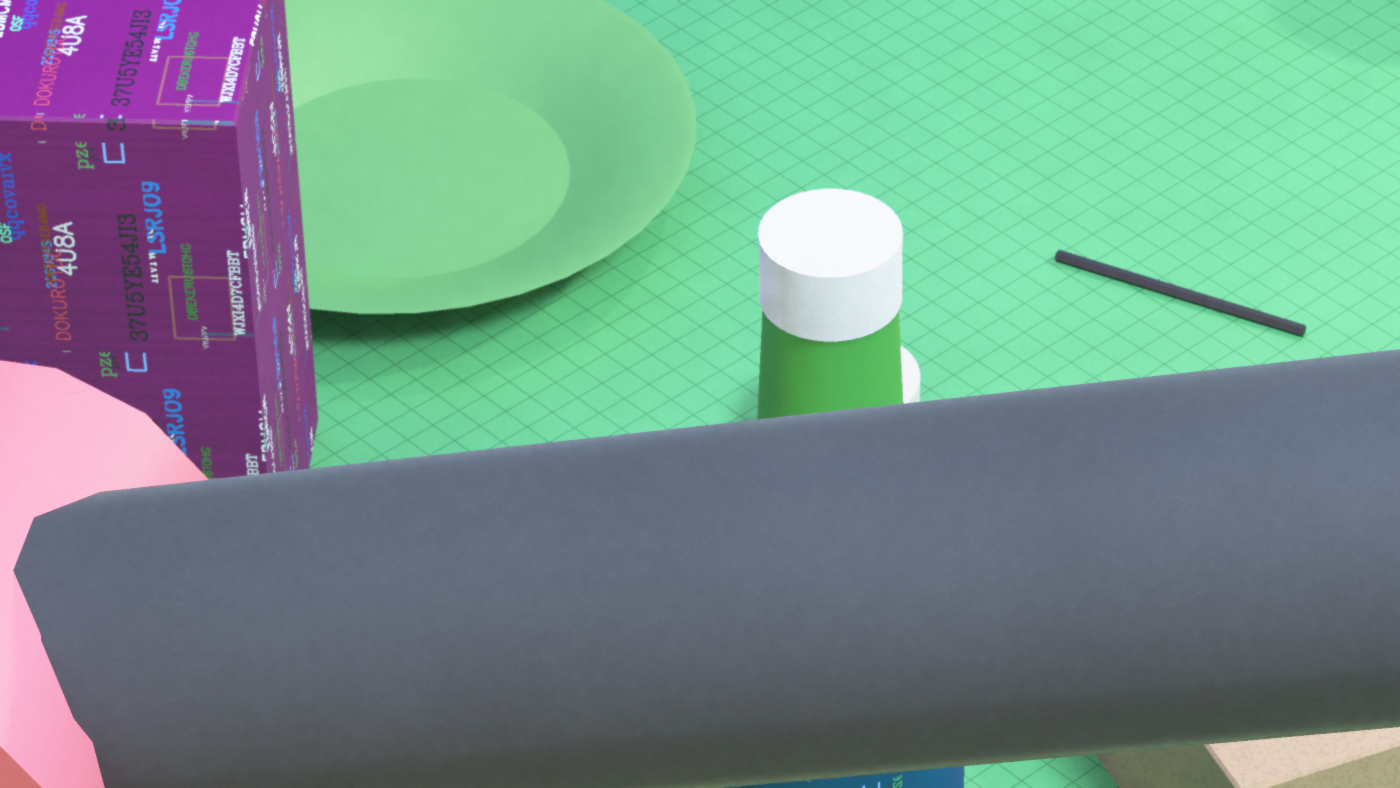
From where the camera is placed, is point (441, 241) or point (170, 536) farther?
point (441, 241)

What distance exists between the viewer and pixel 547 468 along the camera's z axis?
0.846 meters

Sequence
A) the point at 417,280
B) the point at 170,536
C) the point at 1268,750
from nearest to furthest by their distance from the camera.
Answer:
the point at 170,536
the point at 1268,750
the point at 417,280

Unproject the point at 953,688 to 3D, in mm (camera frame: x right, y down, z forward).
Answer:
(39, 45, 819)

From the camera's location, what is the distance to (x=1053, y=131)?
5.021 feet

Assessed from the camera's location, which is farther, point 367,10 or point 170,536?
point 367,10

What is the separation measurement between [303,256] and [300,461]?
0.176 ft

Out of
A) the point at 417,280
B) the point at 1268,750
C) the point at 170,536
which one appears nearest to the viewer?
the point at 170,536

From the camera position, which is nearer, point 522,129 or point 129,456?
point 129,456

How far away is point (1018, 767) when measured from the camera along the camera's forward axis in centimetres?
132.8

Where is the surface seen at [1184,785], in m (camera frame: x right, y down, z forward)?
(0.115, 0.093, 1.279)

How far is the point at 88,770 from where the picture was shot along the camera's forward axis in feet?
2.803

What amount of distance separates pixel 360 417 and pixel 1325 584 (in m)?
0.666

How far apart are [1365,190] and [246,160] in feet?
1.201

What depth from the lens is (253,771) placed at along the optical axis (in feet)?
2.797

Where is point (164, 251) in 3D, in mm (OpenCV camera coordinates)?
(-129, -34, 1297)

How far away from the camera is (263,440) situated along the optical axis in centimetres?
133.4

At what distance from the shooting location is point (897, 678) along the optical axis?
0.820 meters

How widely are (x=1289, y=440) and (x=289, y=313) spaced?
0.602 meters

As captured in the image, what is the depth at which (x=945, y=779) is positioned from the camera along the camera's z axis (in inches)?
47.11

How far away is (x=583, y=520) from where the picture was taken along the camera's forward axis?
0.835 metres

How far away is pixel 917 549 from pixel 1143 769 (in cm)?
49.7
